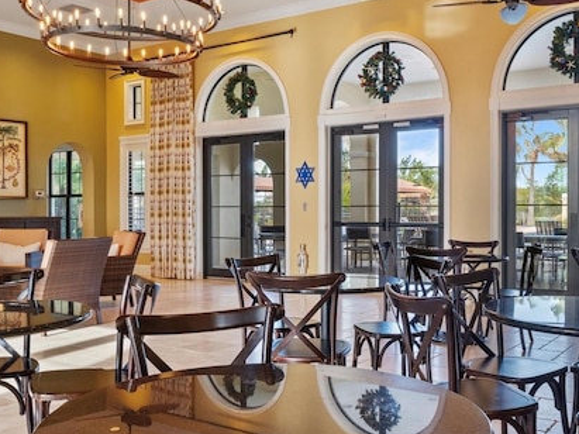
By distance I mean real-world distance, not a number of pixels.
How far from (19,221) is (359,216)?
557 cm

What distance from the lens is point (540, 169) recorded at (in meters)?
7.72

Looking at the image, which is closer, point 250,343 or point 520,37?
point 250,343

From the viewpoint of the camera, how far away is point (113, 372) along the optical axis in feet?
10.2

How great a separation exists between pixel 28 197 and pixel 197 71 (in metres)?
3.60

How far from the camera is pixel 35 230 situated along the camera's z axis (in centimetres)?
964

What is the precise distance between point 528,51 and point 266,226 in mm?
4804

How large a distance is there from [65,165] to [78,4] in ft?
14.7

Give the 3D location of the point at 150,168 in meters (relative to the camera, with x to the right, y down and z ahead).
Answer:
(-2.43, -0.85, 11.59)

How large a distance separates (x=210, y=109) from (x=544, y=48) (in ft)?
18.3

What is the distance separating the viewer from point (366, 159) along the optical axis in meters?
9.29

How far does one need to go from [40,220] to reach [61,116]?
1.98 m

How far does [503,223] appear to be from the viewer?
796cm

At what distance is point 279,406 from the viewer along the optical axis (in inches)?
65.4

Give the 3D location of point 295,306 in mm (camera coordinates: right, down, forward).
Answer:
(71, 1061, 7782)

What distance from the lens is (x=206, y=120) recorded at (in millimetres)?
11051

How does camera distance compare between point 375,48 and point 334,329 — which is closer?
point 334,329

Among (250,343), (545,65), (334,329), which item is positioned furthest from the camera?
(545,65)

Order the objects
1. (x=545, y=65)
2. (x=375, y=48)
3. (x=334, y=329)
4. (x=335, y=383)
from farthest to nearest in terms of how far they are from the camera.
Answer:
(x=375, y=48), (x=545, y=65), (x=334, y=329), (x=335, y=383)

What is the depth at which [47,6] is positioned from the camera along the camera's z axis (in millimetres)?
9989

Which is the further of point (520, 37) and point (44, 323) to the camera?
point (520, 37)

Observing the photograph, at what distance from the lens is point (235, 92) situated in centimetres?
1074

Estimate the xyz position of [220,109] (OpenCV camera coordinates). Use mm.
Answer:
(-1148, -1804, 10992)
